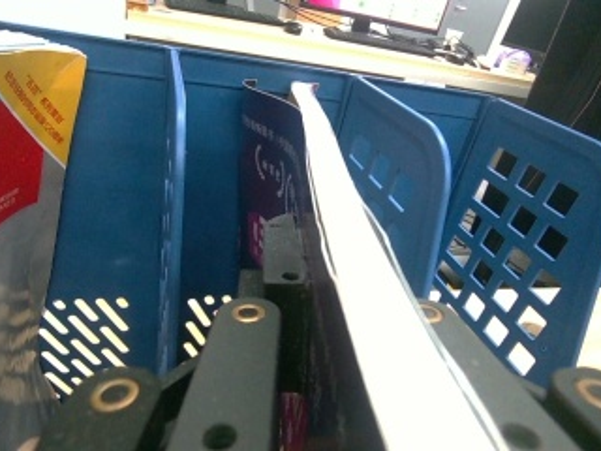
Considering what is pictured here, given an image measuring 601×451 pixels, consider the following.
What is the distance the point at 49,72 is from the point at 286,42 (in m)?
1.276

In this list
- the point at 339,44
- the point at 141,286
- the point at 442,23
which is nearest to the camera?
the point at 141,286

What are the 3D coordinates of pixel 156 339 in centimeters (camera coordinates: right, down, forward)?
(-8.8, 7.0, 24.4)

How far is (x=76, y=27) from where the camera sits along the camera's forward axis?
109.8 cm

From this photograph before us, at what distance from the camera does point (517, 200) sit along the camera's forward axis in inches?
8.10

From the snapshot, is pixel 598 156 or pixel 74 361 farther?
pixel 74 361

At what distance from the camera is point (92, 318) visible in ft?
0.729

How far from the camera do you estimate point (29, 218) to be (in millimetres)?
163

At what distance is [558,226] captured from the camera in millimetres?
186

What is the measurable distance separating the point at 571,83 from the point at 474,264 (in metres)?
1.401

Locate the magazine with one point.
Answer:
[359,282]

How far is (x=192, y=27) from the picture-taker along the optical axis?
1.196m

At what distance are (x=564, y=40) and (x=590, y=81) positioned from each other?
153mm

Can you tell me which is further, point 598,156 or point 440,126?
point 440,126

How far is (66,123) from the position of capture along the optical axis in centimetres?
15.8

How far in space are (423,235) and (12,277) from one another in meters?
0.167

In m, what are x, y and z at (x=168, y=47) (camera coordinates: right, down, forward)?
(-0.053, -0.071, 0.158)

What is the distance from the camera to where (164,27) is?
45.98 inches
